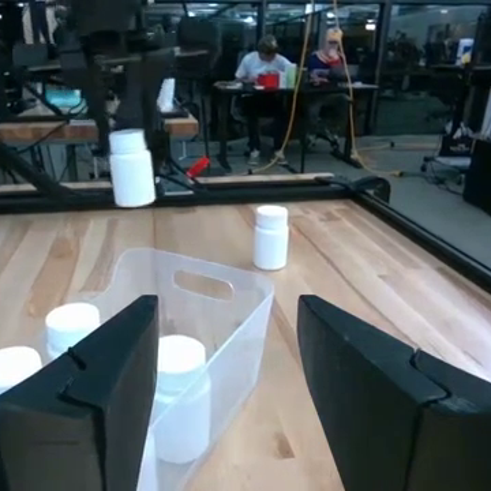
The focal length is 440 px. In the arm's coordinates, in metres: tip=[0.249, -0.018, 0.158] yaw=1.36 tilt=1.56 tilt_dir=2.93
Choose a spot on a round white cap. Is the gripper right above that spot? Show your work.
Round white cap: at (180, 348)
Where the gripper would land: below the image
Error right in the image ≈ -0.024 m
Error up in the image ≈ 0.132 m
Image right, in the arm's axes = (cos(yaw), sin(yaw)) = (cos(1.36), sin(1.36)) = (0.209, 0.978)
Image up, in the arm's axes = (-sin(yaw), cos(yaw)) = (-0.978, 0.209)
Move = error right × image right + error up × image up = -0.024 × (0.209, 0.978) + 0.132 × (-0.978, 0.209) = (-0.134, 0.004) m
New position = tip + move = (0.249, -0.018) + (-0.134, 0.004) = (0.115, -0.014) m
Distance to move = √((-0.134)² + 0.004²) = 0.134 m
Lined up (within 0.02 m)? 0.134 ≥ 0.02, so no
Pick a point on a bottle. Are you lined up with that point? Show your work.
Bottle: at (272, 216)
Where the gripper would land: below the image
Error right in the image ≈ 0.073 m
Error up in the image ≈ 0.392 m
Image right, in the arm's axes = (cos(yaw), sin(yaw)) = (cos(1.36), sin(1.36)) = (0.209, 0.978)
Image up, in the arm's axes = (-sin(yaw), cos(yaw)) = (-0.978, 0.209)
Move = error right × image right + error up × image up = 0.073 × (0.209, 0.978) + 0.392 × (-0.978, 0.209) = (-0.368, 0.153) m
New position = tip + move = (0.249, -0.018) + (-0.368, 0.153) = (-0.119, 0.135) m
Distance to move = √((-0.368)² + 0.153²) = 0.399 m
Lined up (within 0.02 m)? 0.399 ≥ 0.02, so no
